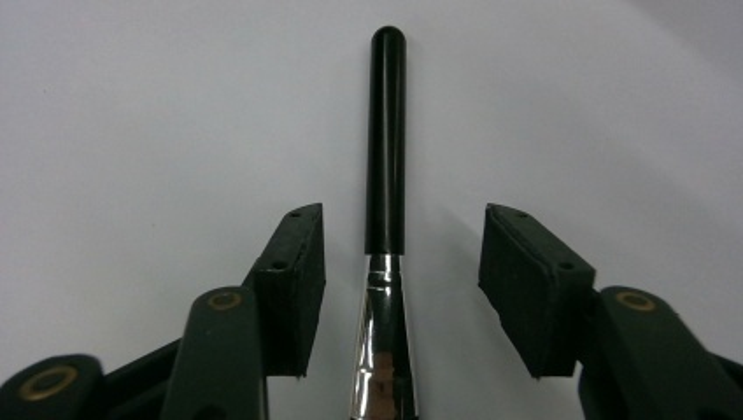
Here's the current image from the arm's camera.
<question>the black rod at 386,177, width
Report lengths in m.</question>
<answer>0.011</answer>
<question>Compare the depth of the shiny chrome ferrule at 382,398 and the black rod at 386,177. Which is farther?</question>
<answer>black rod</answer>
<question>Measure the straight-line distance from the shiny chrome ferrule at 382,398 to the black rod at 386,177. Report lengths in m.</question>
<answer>0.059</answer>
